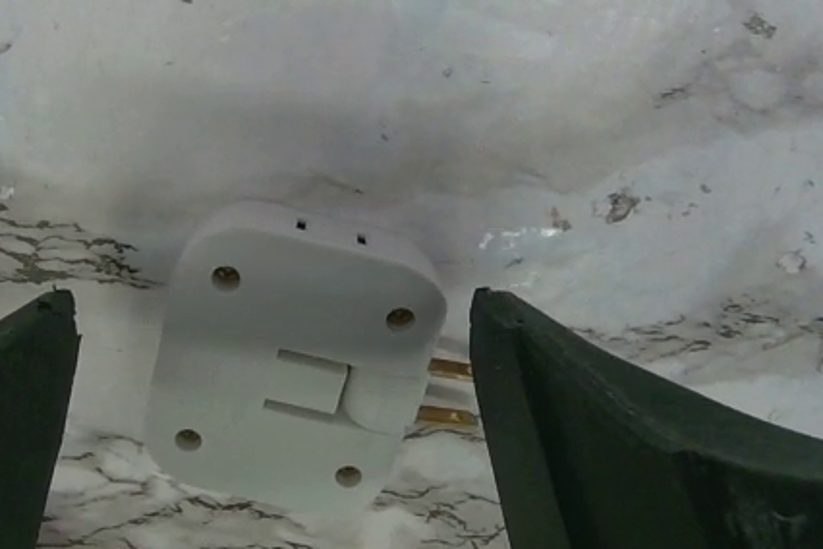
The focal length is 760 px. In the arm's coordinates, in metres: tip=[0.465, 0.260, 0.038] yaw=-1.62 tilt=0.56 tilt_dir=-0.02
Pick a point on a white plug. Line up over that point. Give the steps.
White plug: pixel (304, 321)
Going straight down, the gripper lands at: (278, 302)
Offset right in the image ≈ 0.004 m
Offset up in the image ≈ -0.005 m
Image right, in the arm's axes = (cos(yaw), sin(yaw)) = (cos(-1.62), sin(-1.62)) = (-0.049, -0.999)
Image up, in the arm's axes = (-sin(yaw), cos(yaw)) = (0.999, -0.049)
Move = offset right * image right + offset up * image up = 0.004 * (-0.049, -0.999) + (-0.005) * (0.999, -0.049) = (-0.005, -0.004) m
Goal = tip + move = (0.465, 0.260) + (-0.005, -0.004) = (0.460, 0.256) m
Distance to move = sqrt((-0.005)^2 + (-0.004)^2) = 0.006 m
Lined up to begin with (within 0.02 m)? 0.006 < 0.02, so yes
